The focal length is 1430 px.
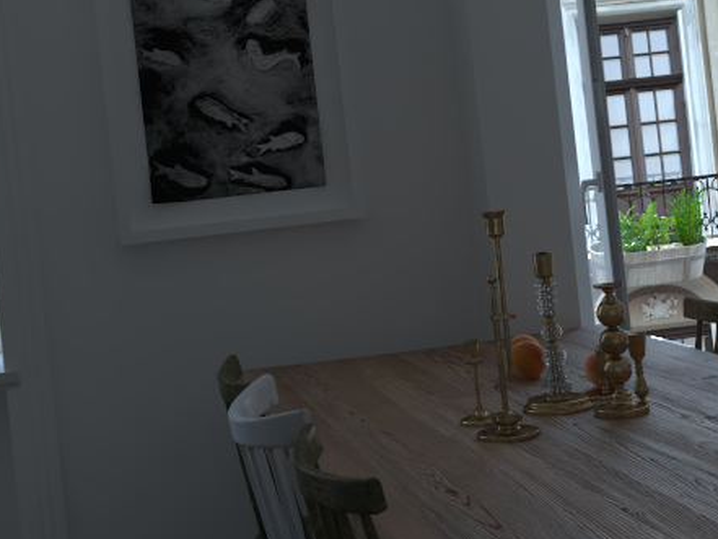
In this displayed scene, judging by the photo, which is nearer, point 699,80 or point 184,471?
point 184,471

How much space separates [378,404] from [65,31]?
1.47 meters

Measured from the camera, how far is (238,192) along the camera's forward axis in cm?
398

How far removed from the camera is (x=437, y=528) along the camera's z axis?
6.74 ft

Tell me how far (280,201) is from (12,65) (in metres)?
0.83

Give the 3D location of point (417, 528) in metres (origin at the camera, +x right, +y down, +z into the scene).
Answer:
(0.08, 0.36, 2.06)

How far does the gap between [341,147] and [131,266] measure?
68 cm

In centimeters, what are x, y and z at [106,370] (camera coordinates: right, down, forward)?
(-70, 28, 394)

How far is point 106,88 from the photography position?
3.86m

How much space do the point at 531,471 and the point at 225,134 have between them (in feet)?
6.12

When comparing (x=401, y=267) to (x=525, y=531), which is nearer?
(x=525, y=531)

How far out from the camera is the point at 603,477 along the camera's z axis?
89.6 inches

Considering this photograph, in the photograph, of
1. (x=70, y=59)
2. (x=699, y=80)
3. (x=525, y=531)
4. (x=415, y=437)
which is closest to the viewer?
(x=525, y=531)

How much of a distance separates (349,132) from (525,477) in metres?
1.84

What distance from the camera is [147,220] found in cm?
394

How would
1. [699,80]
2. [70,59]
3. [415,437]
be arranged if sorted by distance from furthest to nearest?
[699,80] → [70,59] → [415,437]

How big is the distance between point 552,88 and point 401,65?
0.43 metres

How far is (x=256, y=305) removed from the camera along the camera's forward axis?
4.01 m

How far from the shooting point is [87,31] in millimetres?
3875

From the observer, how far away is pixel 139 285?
12.9 ft

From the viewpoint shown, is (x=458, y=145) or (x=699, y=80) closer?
(x=458, y=145)

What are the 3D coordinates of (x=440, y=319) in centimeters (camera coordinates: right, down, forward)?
(23, 14, 412)

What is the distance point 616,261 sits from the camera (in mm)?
4101
